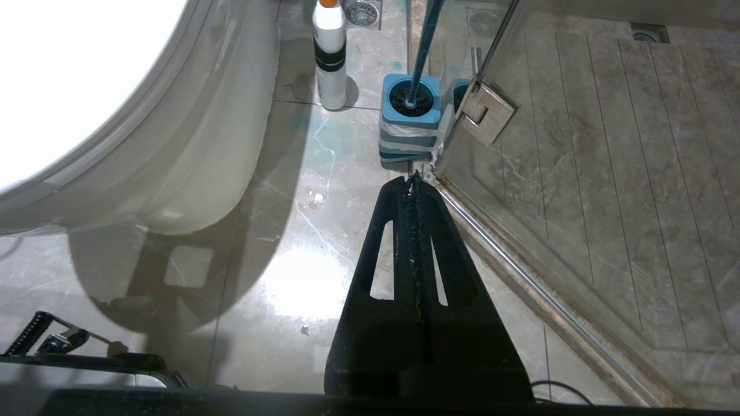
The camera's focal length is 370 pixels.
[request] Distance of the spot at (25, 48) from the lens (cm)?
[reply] 32.8 centimeters
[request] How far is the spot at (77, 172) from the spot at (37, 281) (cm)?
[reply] 53.9 centimeters
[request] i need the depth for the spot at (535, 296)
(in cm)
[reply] 64.9 centimeters
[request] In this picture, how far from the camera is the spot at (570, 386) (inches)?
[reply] 24.8 inches
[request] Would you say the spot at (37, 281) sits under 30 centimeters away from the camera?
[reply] No
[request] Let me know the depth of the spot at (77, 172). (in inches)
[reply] 12.3 inches
